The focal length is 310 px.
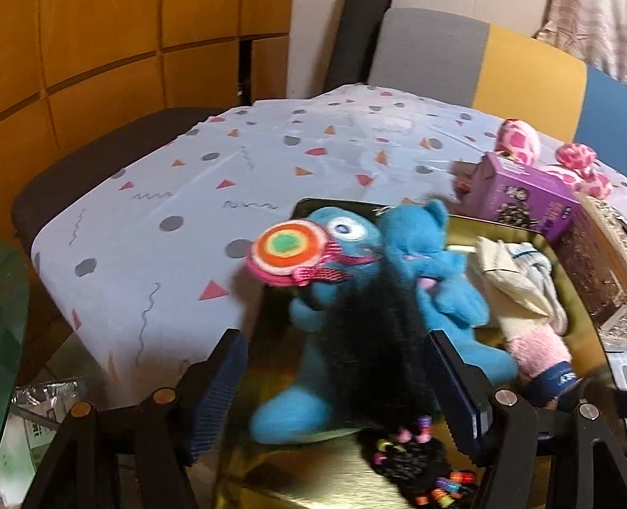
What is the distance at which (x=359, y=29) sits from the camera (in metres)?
0.933

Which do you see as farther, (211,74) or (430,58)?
(211,74)

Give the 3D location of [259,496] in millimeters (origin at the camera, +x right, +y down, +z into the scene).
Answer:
(-36, 149, 146)

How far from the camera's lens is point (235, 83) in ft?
3.481

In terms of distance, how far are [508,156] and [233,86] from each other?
3.474 feet

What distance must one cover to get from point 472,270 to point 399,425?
17.8 centimetres

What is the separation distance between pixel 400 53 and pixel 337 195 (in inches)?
32.10

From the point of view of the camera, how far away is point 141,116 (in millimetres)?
744

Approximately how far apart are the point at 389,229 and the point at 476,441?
0.702 feet

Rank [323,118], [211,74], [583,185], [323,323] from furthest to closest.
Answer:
1. [211,74]
2. [323,118]
3. [583,185]
4. [323,323]

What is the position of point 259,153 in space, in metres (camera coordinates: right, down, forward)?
(-0.091, -0.166, 0.485)

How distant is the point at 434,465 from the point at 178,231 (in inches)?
13.24

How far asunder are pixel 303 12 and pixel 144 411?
1.571 meters

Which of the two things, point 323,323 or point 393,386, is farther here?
point 323,323

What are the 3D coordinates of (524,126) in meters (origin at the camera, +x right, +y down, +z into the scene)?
(0.294, -0.181, 0.333)

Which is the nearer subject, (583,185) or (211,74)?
(583,185)

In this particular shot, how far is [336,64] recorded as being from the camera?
1045 mm

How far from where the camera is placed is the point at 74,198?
15.45 inches

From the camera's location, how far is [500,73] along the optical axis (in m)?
0.736

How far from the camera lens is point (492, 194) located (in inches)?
10.97

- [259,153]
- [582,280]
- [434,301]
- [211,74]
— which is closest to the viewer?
[434,301]

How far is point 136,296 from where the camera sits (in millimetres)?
262

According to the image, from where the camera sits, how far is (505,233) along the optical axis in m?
0.284
